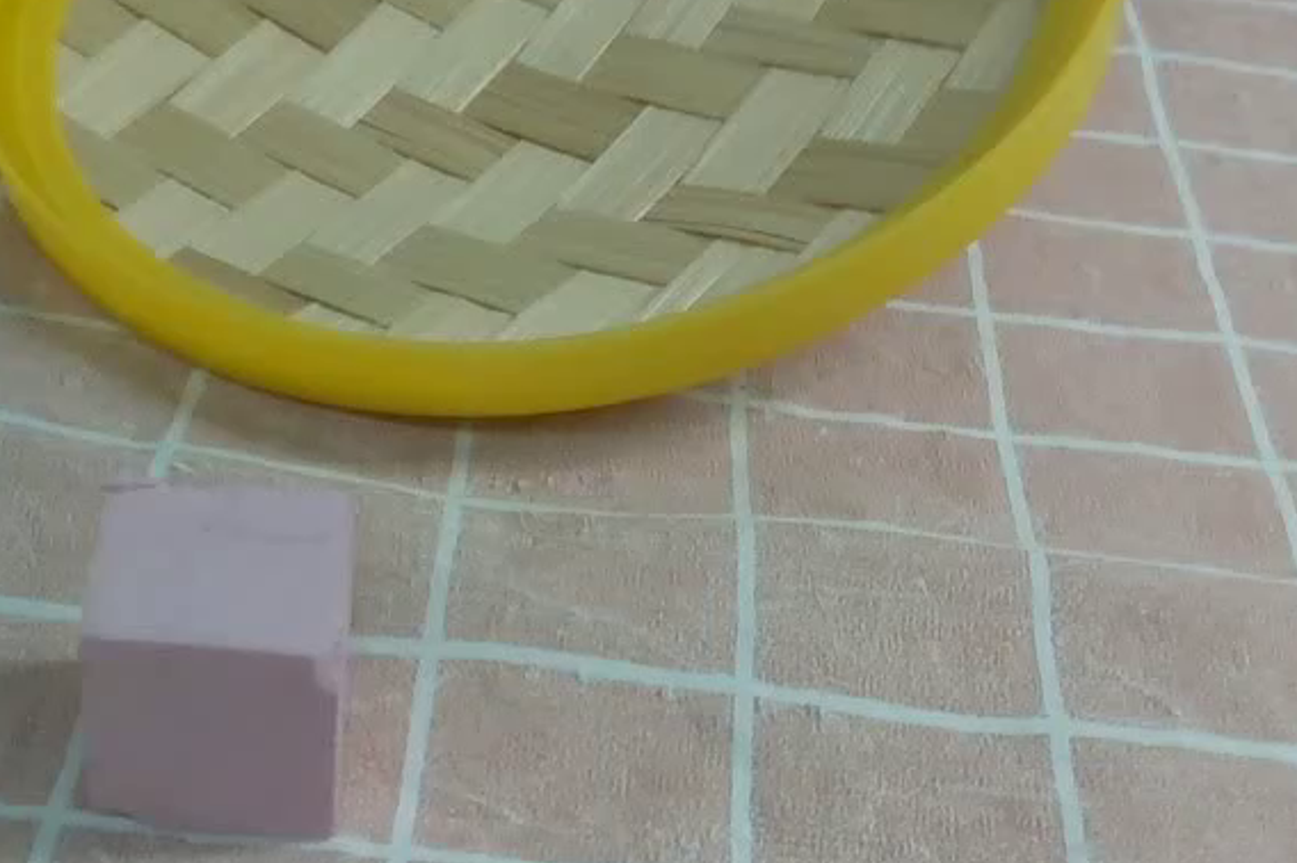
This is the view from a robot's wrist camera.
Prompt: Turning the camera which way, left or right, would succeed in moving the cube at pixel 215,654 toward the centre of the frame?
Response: left

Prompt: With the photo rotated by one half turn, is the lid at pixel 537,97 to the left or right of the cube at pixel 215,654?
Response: left

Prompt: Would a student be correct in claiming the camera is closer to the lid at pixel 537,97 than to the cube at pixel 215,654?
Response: no

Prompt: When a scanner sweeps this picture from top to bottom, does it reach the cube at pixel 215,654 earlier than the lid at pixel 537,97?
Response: no

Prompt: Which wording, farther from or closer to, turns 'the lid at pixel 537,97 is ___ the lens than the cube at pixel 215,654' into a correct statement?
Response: farther from

